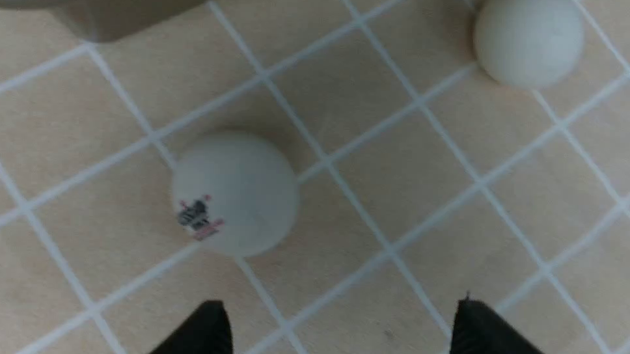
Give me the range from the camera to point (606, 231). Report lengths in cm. 23.8
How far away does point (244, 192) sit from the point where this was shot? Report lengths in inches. 7.4
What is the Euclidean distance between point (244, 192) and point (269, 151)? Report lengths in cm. 1.8
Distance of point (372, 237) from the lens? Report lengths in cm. 21.8
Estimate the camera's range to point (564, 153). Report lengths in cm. 24.6
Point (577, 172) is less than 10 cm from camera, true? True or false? False
